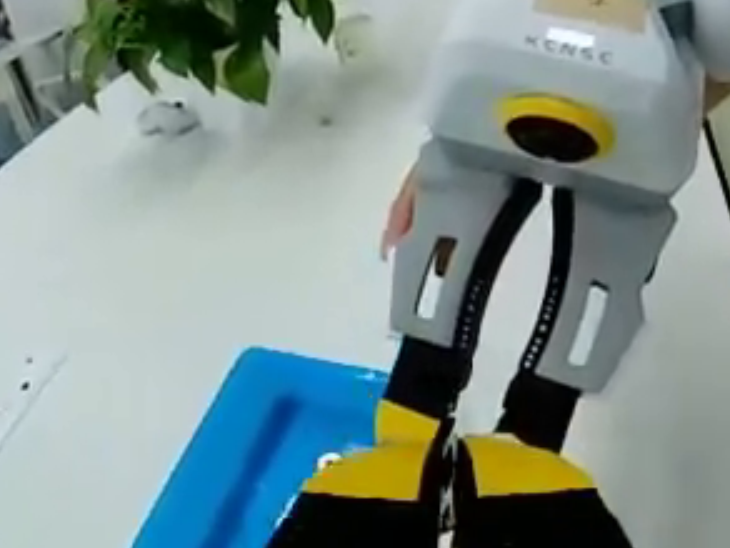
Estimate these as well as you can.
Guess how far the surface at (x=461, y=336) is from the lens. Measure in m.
0.161 m
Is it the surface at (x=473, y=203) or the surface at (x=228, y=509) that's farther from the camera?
the surface at (x=228, y=509)
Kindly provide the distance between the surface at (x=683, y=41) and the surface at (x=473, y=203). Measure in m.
0.080 m
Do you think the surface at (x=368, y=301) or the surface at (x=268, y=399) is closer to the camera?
the surface at (x=268, y=399)
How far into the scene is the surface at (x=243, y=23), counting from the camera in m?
0.554 m
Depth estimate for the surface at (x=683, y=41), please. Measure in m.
0.104 m
